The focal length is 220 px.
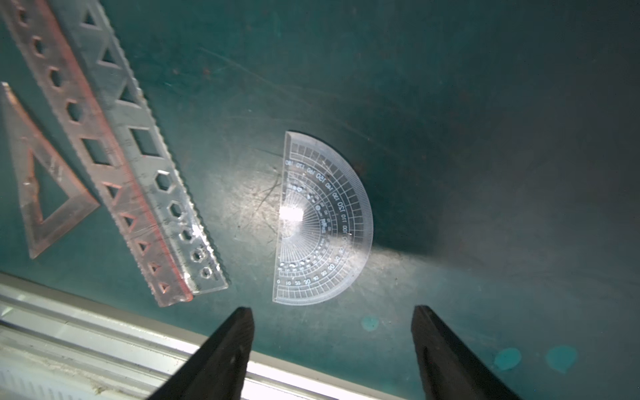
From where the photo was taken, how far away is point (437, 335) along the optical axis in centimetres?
7.9

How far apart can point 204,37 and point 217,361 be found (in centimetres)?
14.3

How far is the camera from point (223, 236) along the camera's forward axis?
0.150 m

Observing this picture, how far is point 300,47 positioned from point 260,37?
22 mm

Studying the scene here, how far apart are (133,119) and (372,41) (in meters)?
0.146

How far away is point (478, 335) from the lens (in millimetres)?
142

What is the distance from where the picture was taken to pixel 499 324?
13.8 cm

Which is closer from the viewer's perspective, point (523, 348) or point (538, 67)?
point (538, 67)

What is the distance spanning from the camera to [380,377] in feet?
0.529

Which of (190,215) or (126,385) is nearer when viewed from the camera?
(190,215)

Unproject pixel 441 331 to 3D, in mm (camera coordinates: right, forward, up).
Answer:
(41, 79, -44)

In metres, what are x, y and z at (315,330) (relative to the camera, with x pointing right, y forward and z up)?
(-0.006, 0.159, -0.089)

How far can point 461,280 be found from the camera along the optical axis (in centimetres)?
13.4

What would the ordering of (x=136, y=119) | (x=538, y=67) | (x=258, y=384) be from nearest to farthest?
(x=538, y=67) < (x=136, y=119) < (x=258, y=384)

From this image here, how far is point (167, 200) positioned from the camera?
0.487 ft

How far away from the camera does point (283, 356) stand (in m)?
0.169

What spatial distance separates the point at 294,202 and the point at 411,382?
145mm

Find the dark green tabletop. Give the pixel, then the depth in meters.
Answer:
(485, 139), 0.114 meters

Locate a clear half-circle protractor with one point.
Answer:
[322,222]
